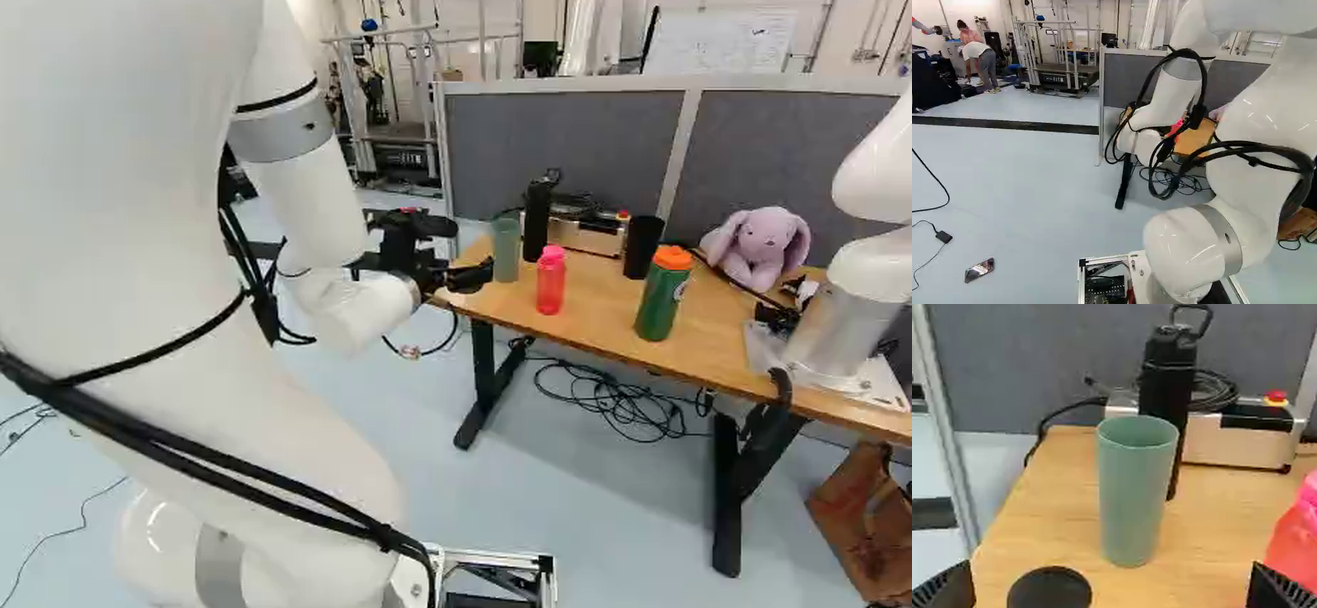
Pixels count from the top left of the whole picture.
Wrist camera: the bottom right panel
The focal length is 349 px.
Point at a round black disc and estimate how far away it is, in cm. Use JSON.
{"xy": [1051, 600], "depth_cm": 38.4}
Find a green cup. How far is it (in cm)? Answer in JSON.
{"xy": [1138, 494], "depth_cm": 36.7}
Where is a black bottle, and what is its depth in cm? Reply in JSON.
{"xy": [1168, 405], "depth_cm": 47.2}
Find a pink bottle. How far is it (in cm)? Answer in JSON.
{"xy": [1316, 544], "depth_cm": 27.7}
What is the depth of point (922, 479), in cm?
189.1
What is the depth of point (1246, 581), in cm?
41.5
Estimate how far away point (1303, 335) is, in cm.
71.0
